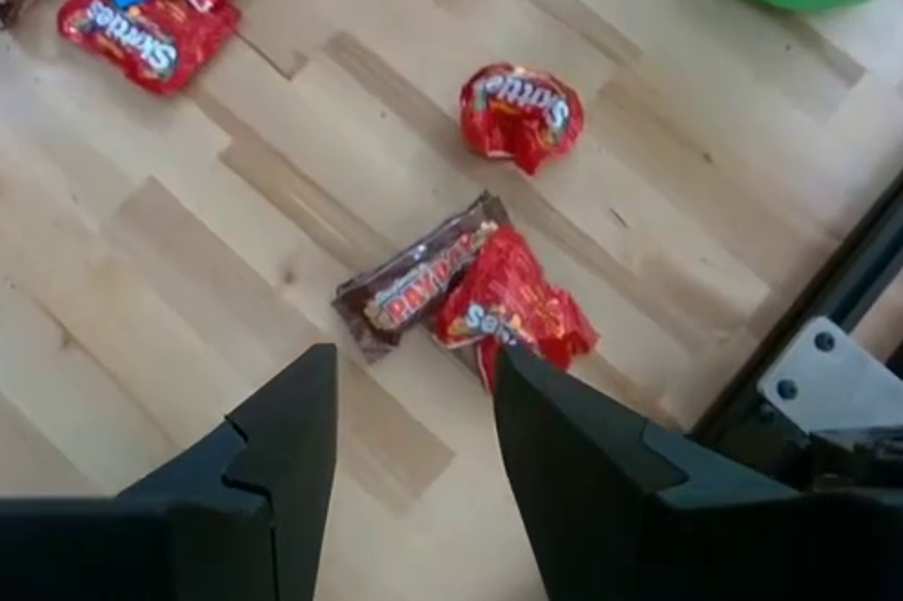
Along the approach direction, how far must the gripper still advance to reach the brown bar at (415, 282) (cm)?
Approx. 17.3 cm.

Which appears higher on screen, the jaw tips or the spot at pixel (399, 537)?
The jaw tips are higher in the picture.

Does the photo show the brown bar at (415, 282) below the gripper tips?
No.

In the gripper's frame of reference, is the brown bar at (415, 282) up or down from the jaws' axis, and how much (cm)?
The up/down offset of the brown bar at (415, 282) from the tool axis, in the gripper frame, is 4.8 cm down.

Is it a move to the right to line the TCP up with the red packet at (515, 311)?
yes

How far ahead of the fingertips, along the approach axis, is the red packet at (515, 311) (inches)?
Still 6.4 in.

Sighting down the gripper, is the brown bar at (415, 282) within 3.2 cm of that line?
no

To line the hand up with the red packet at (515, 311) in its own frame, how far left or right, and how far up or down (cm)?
Go 5.6 cm to the right and 5.9 cm down.

